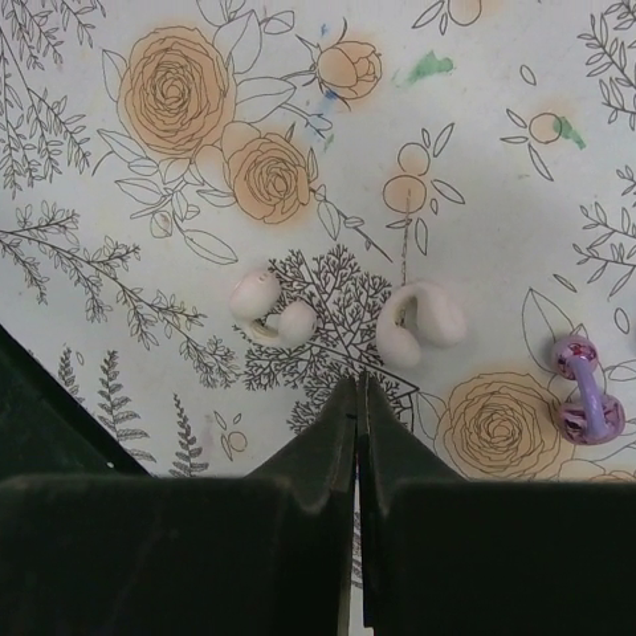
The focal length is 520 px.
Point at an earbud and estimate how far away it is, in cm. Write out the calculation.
Position in the image: (440, 321)
Opposite edges: (376, 343), (454, 302)
Size in the image = sqrt((454 - 376)^2 + (343 - 302)^2) = 88 px
Physical size: about 2.6 cm
Distance from the camera = focal length * physical size / size in the image = 520 * 2.6 / 88 = 15.4 cm
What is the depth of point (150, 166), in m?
0.170
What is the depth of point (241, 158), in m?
0.162
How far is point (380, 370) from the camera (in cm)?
16.5
